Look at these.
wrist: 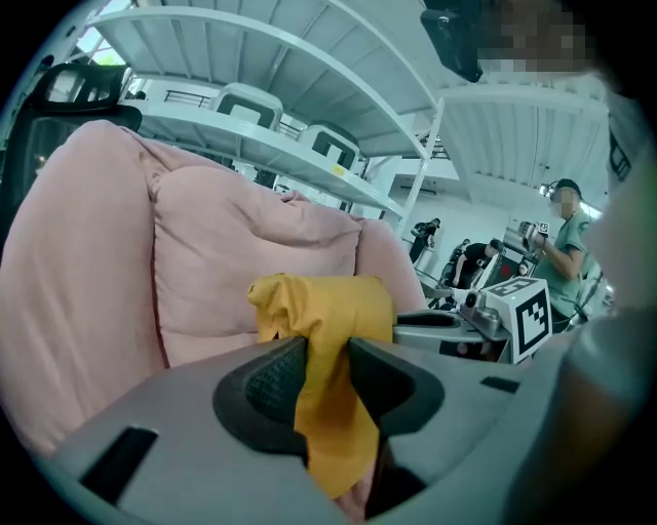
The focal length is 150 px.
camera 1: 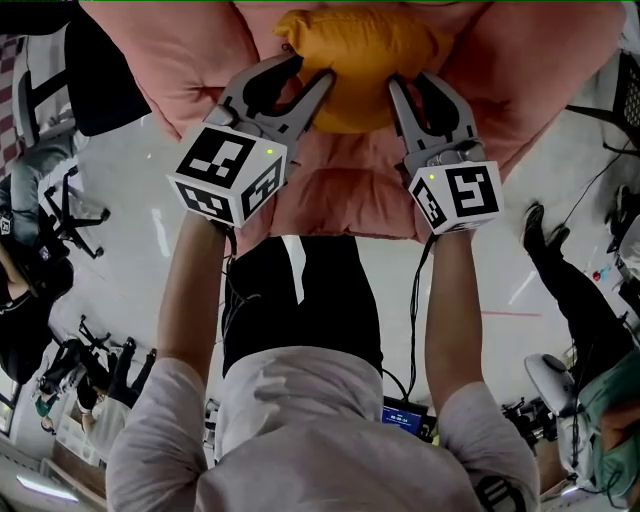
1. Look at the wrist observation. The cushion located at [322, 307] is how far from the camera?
0.111 m
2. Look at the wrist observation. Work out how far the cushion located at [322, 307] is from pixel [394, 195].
5.870 m
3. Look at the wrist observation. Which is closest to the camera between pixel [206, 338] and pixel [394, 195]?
Pixel [206, 338]
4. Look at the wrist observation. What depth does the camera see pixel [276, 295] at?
0.113 m
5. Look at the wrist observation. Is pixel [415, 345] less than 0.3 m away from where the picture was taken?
Yep
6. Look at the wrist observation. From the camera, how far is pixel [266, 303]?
0.114 m
